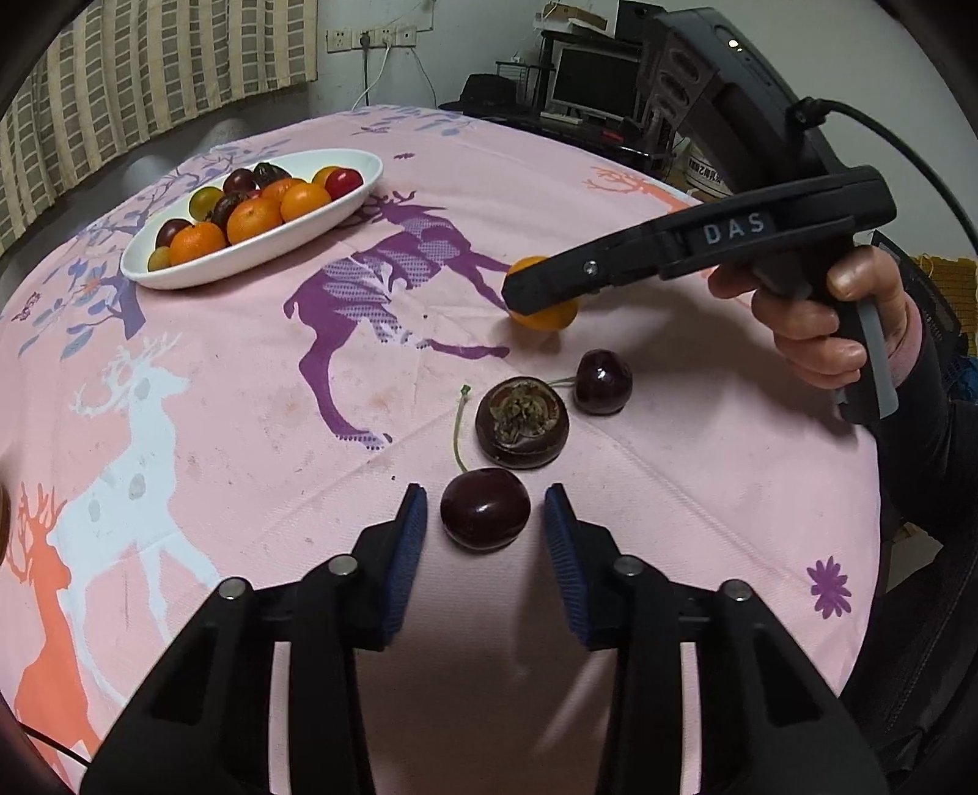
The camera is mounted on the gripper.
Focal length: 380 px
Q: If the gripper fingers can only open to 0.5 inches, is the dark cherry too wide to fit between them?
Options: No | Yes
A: Yes
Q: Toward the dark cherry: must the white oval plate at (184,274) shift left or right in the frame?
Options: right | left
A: right
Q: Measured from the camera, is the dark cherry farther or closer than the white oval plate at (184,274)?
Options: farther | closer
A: closer
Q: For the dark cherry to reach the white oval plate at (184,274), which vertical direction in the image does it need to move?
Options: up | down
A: up
